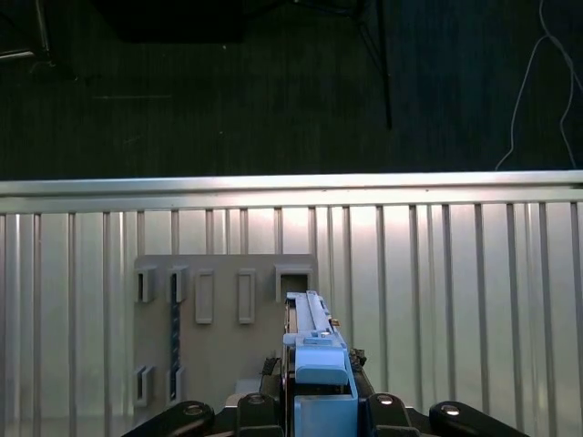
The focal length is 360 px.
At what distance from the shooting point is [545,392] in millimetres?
424

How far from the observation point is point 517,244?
429 mm

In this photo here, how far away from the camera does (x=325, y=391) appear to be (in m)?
0.131

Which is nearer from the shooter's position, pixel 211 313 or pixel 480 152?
pixel 211 313

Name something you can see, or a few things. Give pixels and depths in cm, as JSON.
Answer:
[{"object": "disk", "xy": [314, 341], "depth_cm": 15.2}]

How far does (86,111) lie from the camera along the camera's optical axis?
1222mm

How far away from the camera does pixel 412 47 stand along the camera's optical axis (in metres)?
1.267

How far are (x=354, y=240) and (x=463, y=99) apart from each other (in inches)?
43.55

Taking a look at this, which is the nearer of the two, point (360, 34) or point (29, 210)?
point (29, 210)

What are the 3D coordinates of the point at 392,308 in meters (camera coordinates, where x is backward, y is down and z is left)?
(-0.422, 0.099, -0.119)

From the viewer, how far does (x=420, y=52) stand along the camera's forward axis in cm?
126.9

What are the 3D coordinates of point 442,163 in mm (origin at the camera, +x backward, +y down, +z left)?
(-1261, -211, -533)

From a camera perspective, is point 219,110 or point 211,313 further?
point 219,110

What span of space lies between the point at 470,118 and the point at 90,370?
1.337 m

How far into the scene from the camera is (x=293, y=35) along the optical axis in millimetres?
1253

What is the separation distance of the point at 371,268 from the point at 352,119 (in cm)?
93.4

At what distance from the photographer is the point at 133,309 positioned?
41.0 cm

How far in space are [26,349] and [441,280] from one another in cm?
48.3
